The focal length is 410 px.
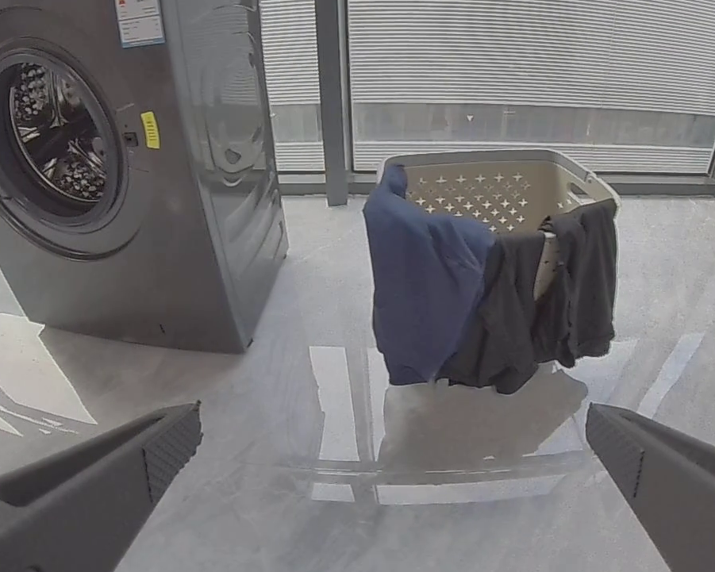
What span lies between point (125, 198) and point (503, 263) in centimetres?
59.4

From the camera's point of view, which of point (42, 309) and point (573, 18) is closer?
point (42, 309)

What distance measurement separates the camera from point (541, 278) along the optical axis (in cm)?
60.4

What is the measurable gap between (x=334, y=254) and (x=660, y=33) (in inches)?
50.64

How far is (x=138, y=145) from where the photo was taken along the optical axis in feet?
1.795

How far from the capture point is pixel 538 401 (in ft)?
2.351

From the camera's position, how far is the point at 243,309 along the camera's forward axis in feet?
2.628

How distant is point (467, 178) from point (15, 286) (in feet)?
3.399

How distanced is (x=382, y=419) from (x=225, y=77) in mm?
643

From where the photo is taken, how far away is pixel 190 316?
0.766m

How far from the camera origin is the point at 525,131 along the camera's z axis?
125.7cm

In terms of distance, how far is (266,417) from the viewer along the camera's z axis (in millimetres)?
732

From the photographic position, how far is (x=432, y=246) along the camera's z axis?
52.5 centimetres

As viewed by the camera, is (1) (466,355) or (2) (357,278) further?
(2) (357,278)

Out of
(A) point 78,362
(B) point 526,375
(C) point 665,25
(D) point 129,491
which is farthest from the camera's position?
(C) point 665,25

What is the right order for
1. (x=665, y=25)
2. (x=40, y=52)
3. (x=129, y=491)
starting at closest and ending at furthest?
(x=129, y=491) < (x=40, y=52) < (x=665, y=25)

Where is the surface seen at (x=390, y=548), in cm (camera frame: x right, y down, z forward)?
(4.1, 37.7, 55.1)

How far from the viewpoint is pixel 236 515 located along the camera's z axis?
595 millimetres

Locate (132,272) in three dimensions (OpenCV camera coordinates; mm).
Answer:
(-411, -13, 710)

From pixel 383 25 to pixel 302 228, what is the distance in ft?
2.186

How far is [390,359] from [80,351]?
708 mm

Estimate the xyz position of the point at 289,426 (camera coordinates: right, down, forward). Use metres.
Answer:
(-0.119, 0.247, 0.718)

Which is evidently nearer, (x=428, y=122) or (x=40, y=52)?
(x=40, y=52)
